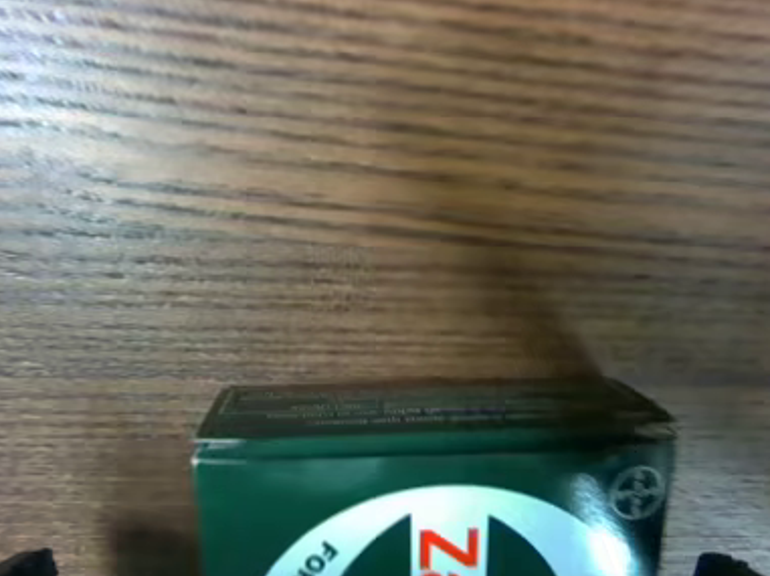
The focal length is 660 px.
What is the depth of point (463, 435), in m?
0.08
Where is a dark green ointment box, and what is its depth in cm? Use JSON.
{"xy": [431, 514], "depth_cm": 8.2}
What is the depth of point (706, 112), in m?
0.10
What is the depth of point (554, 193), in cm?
9.9
